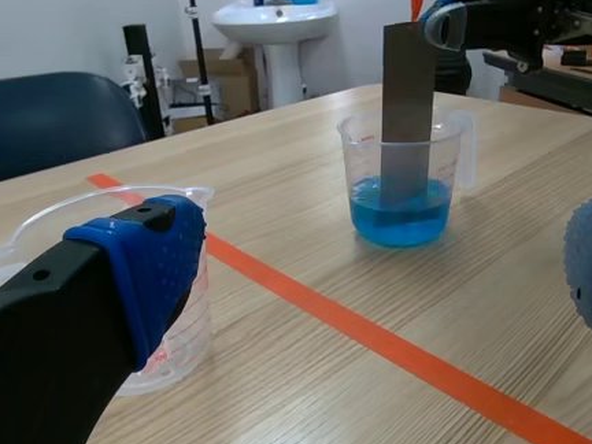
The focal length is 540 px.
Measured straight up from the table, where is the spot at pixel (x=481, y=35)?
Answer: It's 14.7 cm up.
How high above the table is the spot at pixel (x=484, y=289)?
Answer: Its height is 0.0 cm.
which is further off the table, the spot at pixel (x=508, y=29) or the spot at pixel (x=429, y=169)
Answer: The spot at pixel (x=508, y=29) is higher.
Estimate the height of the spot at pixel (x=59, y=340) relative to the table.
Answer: Its height is 14.9 cm.
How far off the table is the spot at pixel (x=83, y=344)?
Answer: Its height is 14.5 cm.
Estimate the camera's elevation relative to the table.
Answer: The camera is at 19.8 cm.
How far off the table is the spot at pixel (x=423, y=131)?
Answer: It's 8.2 cm up.
